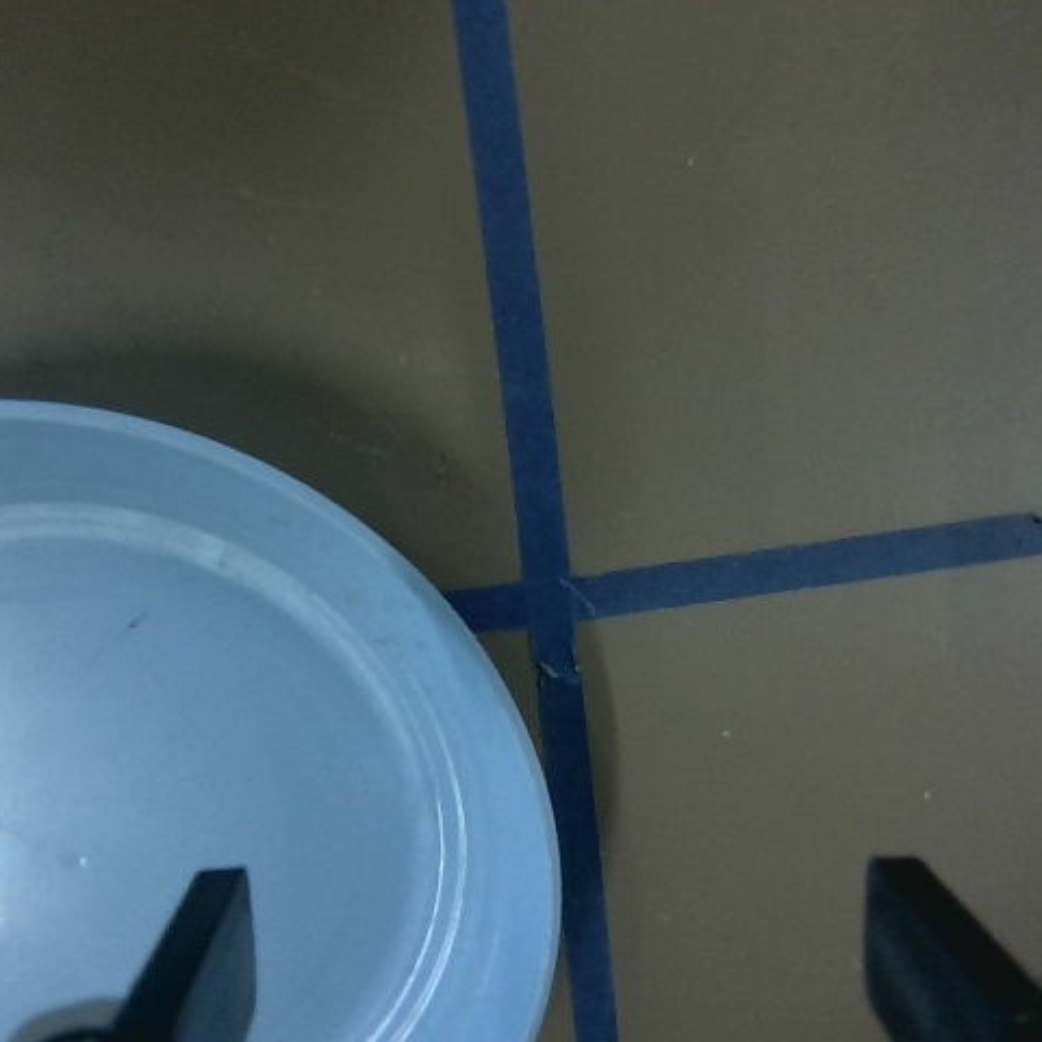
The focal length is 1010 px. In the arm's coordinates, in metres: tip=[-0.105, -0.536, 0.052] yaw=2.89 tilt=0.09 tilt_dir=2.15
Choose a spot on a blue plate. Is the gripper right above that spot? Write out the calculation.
Blue plate: pixel (98, 663)
Going straight down, the gripper lands at: (531, 804)
Error right in the picture ≈ -0.085 m
Error up in the picture ≈ 0.026 m
Picture right, in the arm's axes = (cos(yaw), sin(yaw)) = (cos(2.89), sin(2.89)) = (-0.969, 0.249)
Picture up, in the arm's axes = (-sin(yaw), cos(yaw)) = (-0.249, -0.969)
Move = error right · picture right + error up · picture up = -0.085 · (-0.969, 0.249) + 0.026 · (-0.249, -0.969) = (0.076, -0.046) m
Goal = tip + move = (-0.105, -0.536) + (0.076, -0.046) = (-0.029, -0.582) m
Distance to move = √(0.076² + (-0.046)²) = 0.089 m
Lined up (within 0.02 m)? 0.089 ≥ 0.02, so no
